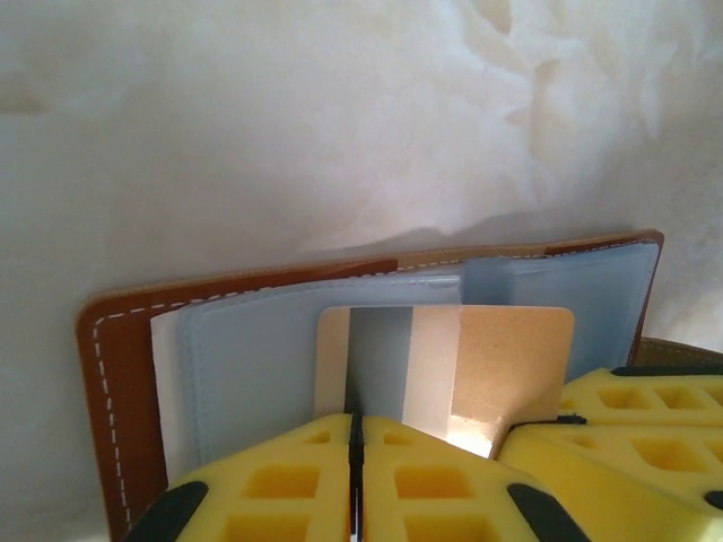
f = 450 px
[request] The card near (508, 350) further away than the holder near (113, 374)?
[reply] yes
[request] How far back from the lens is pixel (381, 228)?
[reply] ~9.1 cm
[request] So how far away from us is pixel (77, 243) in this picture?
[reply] ~6.5 cm
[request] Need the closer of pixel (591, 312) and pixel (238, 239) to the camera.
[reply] pixel (238, 239)
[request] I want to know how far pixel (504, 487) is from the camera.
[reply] ~6.3 cm
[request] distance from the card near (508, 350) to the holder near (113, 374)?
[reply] ~7.4 cm
